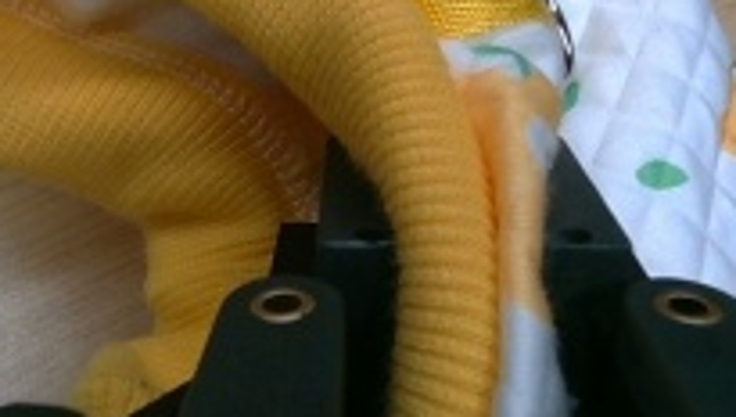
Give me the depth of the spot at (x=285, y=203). 12.3 cm
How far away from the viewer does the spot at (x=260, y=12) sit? 9.0 cm
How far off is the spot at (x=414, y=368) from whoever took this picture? 8.0 cm
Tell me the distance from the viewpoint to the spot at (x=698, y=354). 6.7 cm
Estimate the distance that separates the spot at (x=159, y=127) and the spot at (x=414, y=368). 5.9 cm
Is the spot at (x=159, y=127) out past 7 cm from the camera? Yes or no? yes
